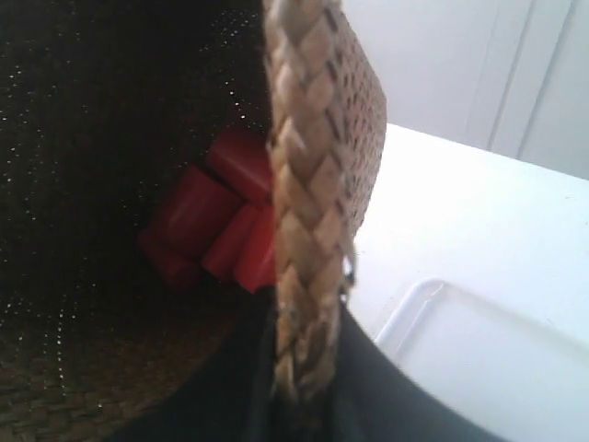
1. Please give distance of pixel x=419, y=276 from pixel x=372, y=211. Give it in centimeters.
10.6 cm.
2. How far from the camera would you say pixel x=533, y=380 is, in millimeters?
367 mm.
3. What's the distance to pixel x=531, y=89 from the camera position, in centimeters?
57.5 cm.
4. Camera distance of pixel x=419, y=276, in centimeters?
45.3 cm.
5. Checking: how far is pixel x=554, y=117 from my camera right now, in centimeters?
57.3 cm.
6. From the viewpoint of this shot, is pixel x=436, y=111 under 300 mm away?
No.
